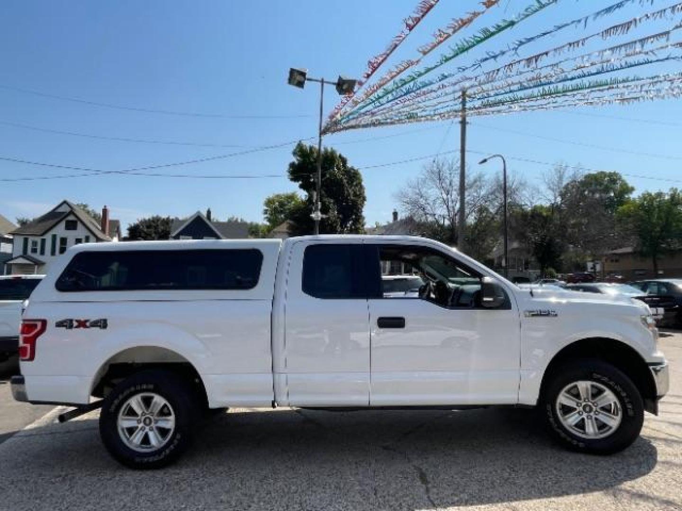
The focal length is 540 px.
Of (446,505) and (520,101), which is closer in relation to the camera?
(446,505)

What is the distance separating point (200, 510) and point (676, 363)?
9480 millimetres

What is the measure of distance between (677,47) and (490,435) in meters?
5.08

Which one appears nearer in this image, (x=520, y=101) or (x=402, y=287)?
(x=402, y=287)

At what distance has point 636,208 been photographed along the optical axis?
5572cm

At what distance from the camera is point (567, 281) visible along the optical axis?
39.6 meters

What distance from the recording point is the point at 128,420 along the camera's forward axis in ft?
15.6

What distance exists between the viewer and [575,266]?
60.5m

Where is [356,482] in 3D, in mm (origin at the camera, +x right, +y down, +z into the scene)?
(127, 1824, 4355)

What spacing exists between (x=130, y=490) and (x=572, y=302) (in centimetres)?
409

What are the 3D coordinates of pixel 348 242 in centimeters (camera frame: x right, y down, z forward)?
(7, -12, 512)

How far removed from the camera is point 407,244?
522cm

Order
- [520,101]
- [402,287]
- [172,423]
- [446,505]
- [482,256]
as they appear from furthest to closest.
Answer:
[482,256]
[520,101]
[402,287]
[172,423]
[446,505]

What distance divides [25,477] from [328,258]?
3.19m

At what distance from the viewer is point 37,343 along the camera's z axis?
472 centimetres

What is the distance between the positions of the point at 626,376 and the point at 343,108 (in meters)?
5.74

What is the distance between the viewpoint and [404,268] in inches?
237

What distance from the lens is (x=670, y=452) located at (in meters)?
5.00

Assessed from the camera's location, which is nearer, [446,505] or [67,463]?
[446,505]

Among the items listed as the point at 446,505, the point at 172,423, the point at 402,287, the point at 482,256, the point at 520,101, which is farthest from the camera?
the point at 482,256

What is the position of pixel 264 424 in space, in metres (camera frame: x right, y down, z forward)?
(-0.87, 1.92, 6.13)

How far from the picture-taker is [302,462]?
191 inches

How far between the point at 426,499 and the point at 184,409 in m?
2.17
